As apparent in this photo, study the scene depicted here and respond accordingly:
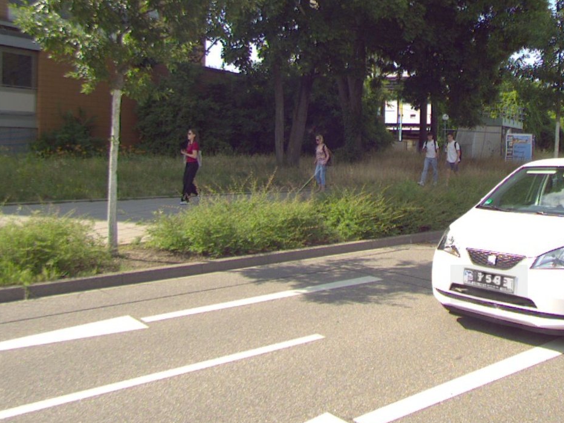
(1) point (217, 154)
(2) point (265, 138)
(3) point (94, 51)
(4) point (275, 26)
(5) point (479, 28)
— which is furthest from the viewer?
(2) point (265, 138)

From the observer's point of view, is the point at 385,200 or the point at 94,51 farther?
the point at 385,200

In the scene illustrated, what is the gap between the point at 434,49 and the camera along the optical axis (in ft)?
65.1

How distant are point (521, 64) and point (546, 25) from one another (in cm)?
139

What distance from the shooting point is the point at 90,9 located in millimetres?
6791

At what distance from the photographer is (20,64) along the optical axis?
23805 mm

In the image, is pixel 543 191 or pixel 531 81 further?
pixel 531 81

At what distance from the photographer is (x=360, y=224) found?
986 centimetres

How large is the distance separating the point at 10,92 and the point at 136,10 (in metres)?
17.9

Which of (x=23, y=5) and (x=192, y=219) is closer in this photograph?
(x=23, y=5)

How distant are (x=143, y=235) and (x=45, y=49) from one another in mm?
2755

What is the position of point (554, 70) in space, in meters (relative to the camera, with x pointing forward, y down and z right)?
(13.93, -3.32, 6.72)

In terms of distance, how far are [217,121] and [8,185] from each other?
15395 mm

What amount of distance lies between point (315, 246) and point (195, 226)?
1.75 meters

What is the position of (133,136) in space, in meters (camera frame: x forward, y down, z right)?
(28.11, -3.29, -6.63)

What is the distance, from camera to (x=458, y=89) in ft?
87.5

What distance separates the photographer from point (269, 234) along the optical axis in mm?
8865

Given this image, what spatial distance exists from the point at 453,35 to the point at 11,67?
16295 mm

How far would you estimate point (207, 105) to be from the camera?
1103 inches

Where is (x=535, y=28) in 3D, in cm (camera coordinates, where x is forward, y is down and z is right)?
(1384, -430, 624)

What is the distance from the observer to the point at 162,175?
57.3ft

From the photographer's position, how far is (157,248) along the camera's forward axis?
876 centimetres

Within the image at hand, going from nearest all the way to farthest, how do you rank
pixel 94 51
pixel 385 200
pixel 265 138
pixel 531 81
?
pixel 94 51 → pixel 385 200 → pixel 531 81 → pixel 265 138
